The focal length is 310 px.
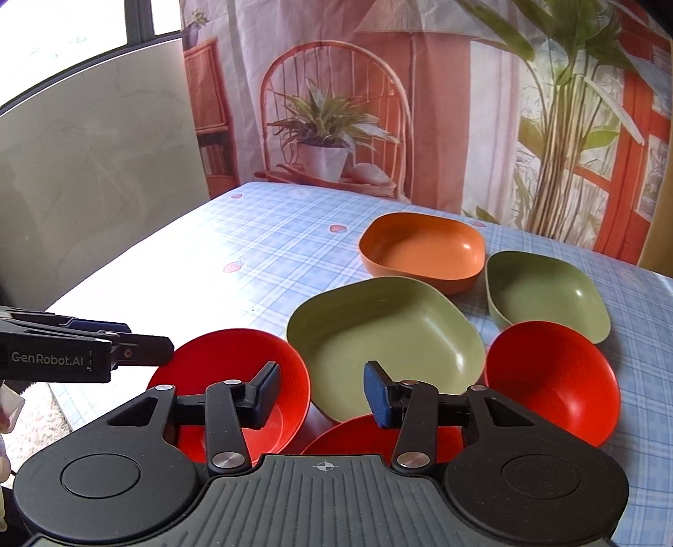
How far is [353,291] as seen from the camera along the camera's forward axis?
0.289 meters

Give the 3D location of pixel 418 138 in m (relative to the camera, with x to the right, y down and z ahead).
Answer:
(0.180, -0.306, 0.544)

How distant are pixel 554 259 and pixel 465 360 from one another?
0.680 feet

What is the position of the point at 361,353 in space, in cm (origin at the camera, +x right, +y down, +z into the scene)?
(2.9, 4.9, 25.8)

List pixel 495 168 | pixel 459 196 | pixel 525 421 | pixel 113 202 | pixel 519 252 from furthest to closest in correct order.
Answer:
pixel 113 202, pixel 459 196, pixel 495 168, pixel 519 252, pixel 525 421

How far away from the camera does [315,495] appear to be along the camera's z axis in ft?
0.156

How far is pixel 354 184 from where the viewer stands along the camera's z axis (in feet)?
2.253

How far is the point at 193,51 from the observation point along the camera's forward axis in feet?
2.295

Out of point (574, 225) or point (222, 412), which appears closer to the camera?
point (222, 412)

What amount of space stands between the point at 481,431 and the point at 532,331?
0.197 meters

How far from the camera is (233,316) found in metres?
0.306

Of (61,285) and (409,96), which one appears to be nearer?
(409,96)

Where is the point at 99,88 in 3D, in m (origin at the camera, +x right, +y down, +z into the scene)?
(-0.782, -0.713, 0.690)

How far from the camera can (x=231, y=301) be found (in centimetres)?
32.3

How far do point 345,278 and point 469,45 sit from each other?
0.468 m

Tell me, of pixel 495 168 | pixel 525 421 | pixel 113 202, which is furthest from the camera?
pixel 113 202

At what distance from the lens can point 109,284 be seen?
385 millimetres

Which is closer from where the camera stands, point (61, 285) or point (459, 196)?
point (459, 196)

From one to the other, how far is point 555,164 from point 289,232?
1.559 feet

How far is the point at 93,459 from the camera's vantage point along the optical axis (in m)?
0.046

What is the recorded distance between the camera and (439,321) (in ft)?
0.895

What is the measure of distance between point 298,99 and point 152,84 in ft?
2.227

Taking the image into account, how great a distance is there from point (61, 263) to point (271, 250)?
0.952 m
